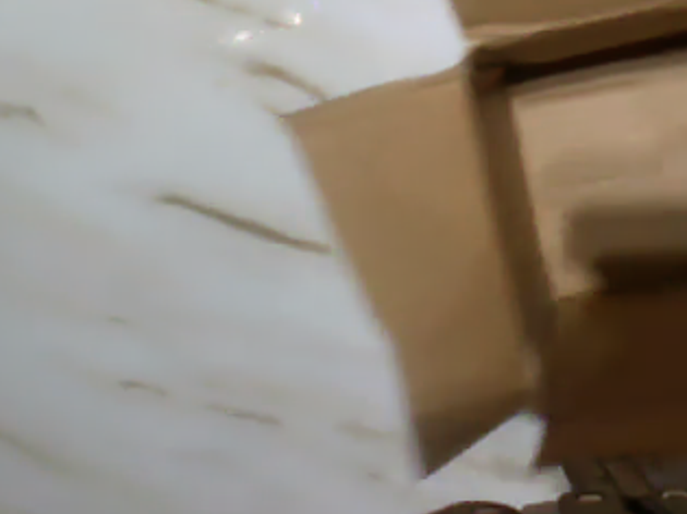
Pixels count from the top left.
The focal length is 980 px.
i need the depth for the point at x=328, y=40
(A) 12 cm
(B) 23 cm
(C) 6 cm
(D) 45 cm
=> (D)
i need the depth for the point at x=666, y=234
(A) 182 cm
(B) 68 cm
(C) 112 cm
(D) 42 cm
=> (D)
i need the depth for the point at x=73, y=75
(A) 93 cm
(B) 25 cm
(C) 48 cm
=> (C)
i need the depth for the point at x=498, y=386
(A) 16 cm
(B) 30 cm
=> (B)
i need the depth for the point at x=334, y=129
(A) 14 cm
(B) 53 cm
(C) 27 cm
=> (C)
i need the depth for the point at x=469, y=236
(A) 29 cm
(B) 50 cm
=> (A)
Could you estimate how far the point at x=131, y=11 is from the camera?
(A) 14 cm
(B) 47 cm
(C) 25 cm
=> (B)
